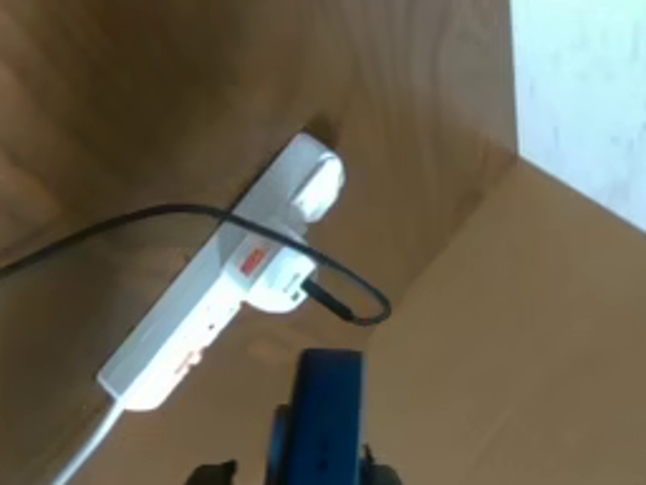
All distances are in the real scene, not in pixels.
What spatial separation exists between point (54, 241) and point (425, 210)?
0.47m

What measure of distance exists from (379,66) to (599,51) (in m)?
0.20

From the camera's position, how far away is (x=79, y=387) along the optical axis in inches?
19.98

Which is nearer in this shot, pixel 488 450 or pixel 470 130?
pixel 470 130

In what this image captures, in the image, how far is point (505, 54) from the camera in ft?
2.42

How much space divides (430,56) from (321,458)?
558 millimetres

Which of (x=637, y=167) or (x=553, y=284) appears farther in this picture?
(x=553, y=284)

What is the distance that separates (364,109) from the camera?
584mm

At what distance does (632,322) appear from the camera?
0.85 meters

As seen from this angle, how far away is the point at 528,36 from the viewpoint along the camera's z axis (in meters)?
0.70

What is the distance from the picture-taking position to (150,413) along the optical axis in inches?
24.10

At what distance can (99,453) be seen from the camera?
1.926 feet

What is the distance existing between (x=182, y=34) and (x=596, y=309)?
0.61 meters

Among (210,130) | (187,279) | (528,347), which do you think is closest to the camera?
(210,130)

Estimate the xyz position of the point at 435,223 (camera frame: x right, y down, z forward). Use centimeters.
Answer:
(11.6, -2.0, 86.1)

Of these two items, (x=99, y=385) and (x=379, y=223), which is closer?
(x=99, y=385)

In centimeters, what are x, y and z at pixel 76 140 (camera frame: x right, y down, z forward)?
(-11.3, -4.7, 37.0)

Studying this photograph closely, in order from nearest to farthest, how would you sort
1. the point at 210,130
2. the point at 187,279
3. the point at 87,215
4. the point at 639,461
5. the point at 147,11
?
the point at 147,11
the point at 87,215
the point at 210,130
the point at 187,279
the point at 639,461

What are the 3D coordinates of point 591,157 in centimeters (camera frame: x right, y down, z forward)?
(26.6, -8.4, 82.0)

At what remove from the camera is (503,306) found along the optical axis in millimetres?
886

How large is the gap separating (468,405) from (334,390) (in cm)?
79.2

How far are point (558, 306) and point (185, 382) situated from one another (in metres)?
0.43

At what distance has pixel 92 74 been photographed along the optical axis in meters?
0.35
